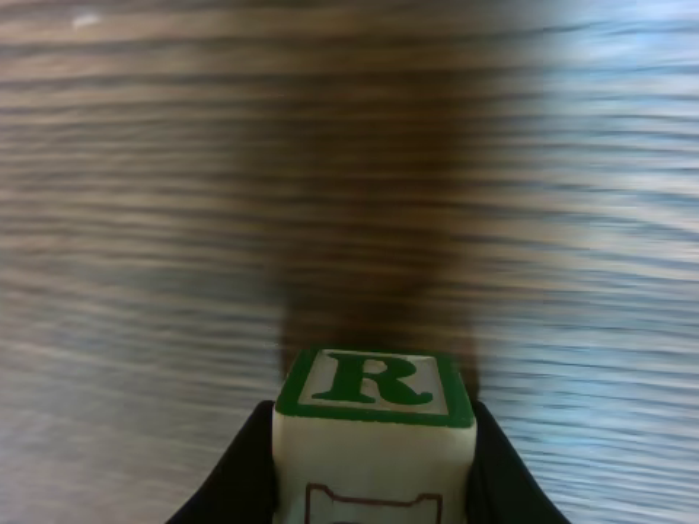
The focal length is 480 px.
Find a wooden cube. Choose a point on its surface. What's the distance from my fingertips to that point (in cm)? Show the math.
Where the fingertips would meet: pixel (353, 430), depth ~ 9.5 cm
Wooden cube: pixel (374, 422), depth ~ 6.5 cm
Forward = object depth - fingertip depth = 6.5 - 9.5 = -3.0 cm
Right of the fingertips ~ 0.3 cm
Down from the fingertips ~ -1.2 cm
Distance = sqrt(forward**2 + right**2 + down**2) = sqrt((-3.0)**2 + 0.3**2 + (-1.2)**2) = 3.2 cm
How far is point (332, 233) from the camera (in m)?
0.089
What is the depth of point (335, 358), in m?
0.087
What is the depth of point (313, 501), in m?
0.068
